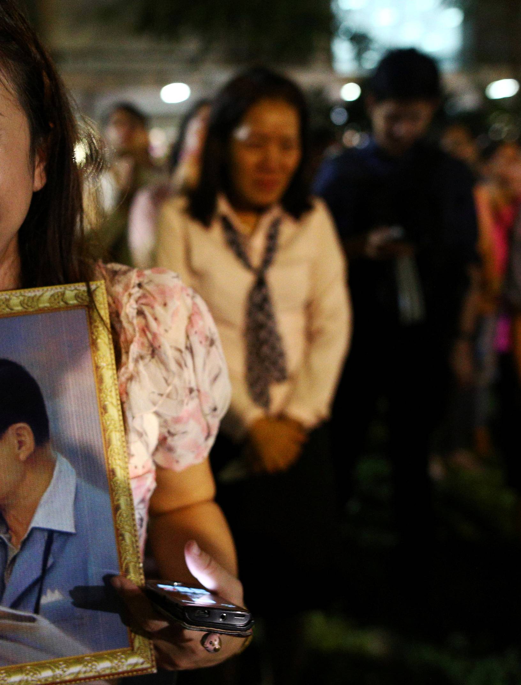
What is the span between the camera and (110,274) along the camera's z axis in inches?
40.8

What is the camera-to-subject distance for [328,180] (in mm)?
2842

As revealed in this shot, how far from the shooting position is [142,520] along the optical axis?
3.30 ft

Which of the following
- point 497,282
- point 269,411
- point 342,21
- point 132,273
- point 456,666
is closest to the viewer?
point 132,273

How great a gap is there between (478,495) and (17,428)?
3.27 meters

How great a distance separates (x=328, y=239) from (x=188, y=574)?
4.58 ft

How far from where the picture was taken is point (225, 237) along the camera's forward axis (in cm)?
204

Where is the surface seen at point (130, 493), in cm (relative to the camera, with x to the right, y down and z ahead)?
(-15, 17, 87)

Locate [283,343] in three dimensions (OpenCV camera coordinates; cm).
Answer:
(6, 0, 208)

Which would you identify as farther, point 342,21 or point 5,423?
point 342,21

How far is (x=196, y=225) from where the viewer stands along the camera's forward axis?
2025 millimetres

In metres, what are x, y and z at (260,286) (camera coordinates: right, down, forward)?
(0.00, -0.15, 2.03)

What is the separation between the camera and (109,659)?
0.83 metres

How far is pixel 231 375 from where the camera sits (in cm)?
201

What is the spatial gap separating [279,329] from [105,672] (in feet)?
4.30

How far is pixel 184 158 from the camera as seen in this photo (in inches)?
127

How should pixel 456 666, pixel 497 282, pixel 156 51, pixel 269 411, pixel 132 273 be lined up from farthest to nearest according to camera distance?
pixel 156 51 > pixel 497 282 > pixel 456 666 > pixel 269 411 > pixel 132 273

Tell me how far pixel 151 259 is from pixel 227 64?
7.96 metres

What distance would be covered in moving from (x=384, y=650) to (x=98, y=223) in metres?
1.95

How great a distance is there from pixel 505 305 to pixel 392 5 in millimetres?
13005

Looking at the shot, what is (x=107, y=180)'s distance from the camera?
5.18 ft

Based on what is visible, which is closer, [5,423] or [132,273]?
[5,423]

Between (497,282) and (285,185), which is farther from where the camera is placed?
(497,282)
